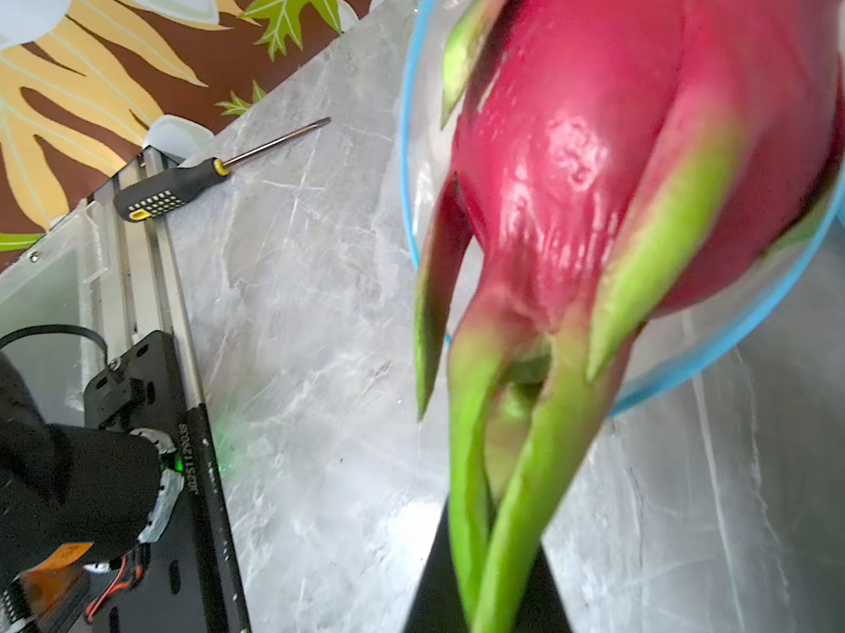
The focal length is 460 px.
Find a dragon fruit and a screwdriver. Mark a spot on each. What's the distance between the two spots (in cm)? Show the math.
Dragon fruit: at (642, 67), depth: about 6.7 cm
Screwdriver: at (173, 188), depth: about 37.9 cm
Difference in the image plane: about 27.6 cm
Depth difference = 37.9 - 6.7 = 31.2 cm
Total distance = sqrt(difference in the image plane^2 + depth difference^2) = sqrt(27.6^2 + 31.2^2) = 41.7 cm
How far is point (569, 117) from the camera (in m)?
0.069
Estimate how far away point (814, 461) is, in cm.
18.7
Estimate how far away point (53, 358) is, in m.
0.367
